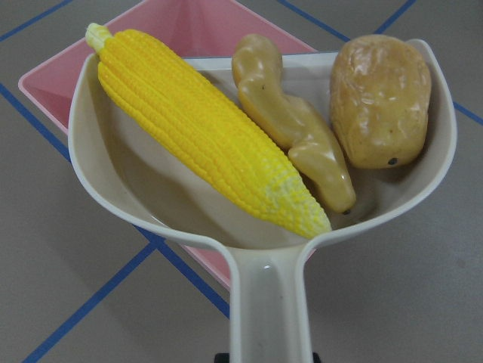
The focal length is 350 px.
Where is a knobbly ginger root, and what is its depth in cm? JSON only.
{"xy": [298, 128], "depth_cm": 17.3}
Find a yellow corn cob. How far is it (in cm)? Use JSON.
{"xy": [204, 132], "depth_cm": 16.8}
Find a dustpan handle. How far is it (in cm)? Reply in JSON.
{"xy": [268, 302], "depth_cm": 12.6}
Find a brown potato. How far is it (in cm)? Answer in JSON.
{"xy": [377, 102], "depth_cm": 16.4}
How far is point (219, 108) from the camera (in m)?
0.173
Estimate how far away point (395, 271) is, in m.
0.376
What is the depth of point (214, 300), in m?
0.355
